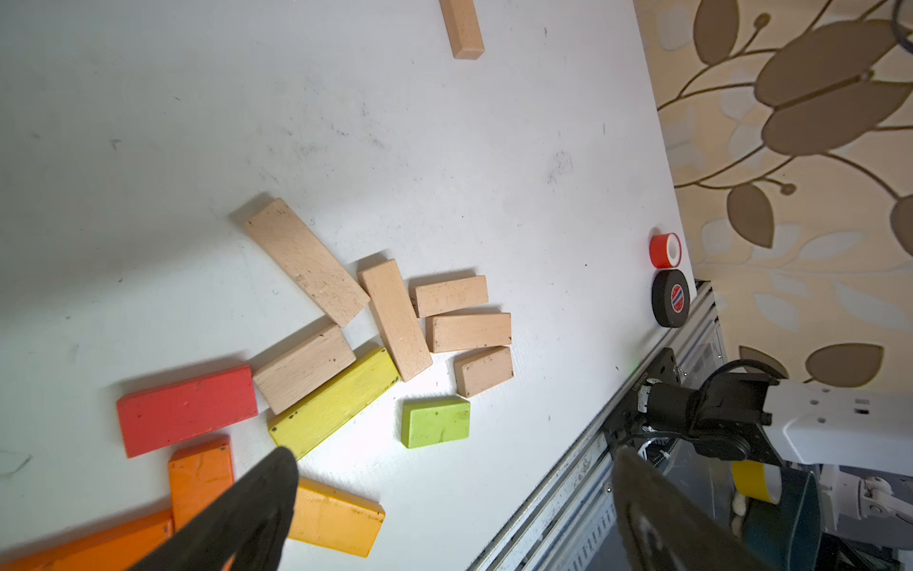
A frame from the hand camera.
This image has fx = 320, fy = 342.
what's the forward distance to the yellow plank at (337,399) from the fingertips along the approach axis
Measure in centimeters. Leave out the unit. 10.5
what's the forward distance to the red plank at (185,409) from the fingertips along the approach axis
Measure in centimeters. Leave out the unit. 6.8
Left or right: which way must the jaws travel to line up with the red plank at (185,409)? left
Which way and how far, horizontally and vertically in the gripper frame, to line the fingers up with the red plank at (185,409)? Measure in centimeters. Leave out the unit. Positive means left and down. (15.2, 5.2)
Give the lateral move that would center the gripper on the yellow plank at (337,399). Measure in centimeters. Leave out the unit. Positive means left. 8.3
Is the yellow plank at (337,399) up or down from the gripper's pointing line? down
